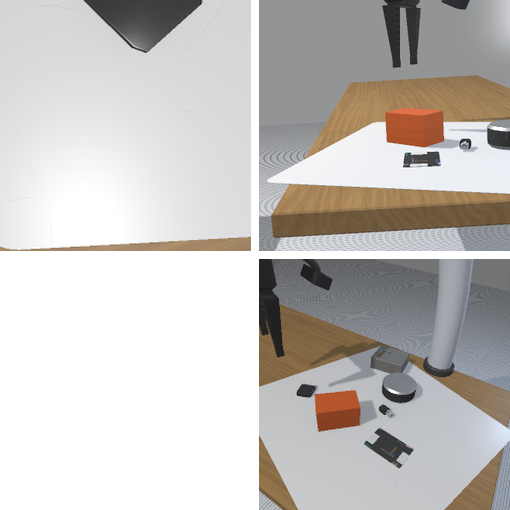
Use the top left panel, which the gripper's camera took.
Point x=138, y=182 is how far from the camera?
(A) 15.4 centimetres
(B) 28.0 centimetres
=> (B) 28.0 centimetres
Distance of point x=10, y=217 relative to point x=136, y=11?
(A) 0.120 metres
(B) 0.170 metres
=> (A) 0.120 metres
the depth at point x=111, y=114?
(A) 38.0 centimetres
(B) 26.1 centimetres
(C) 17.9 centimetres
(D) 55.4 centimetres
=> (B) 26.1 centimetres
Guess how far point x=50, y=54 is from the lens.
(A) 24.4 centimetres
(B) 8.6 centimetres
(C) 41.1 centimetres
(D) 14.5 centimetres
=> (A) 24.4 centimetres
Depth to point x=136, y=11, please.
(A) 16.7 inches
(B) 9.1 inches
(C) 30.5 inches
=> (B) 9.1 inches
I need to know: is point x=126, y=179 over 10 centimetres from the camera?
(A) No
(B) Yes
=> (B) Yes
